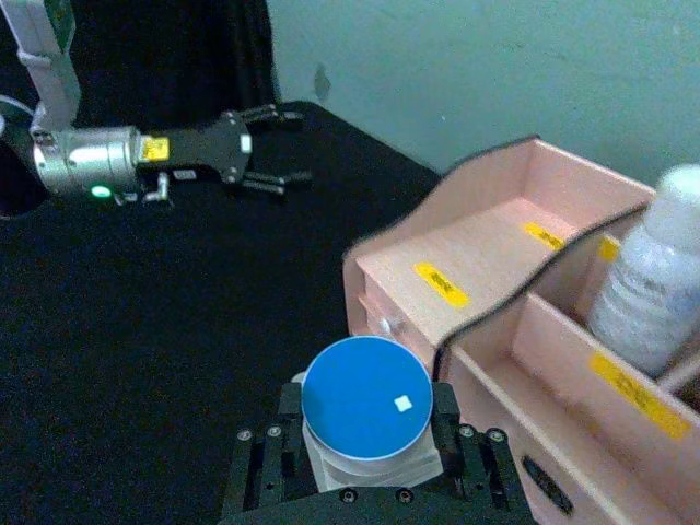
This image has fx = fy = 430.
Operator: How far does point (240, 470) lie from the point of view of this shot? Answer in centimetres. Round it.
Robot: 12 centimetres
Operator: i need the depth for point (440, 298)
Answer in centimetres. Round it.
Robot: 29 centimetres
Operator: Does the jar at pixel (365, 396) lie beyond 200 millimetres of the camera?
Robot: No
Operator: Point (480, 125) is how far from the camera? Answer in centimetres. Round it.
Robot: 51 centimetres
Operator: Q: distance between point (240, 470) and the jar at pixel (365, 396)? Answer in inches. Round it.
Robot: 2 inches
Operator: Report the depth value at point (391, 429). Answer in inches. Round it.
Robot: 6 inches
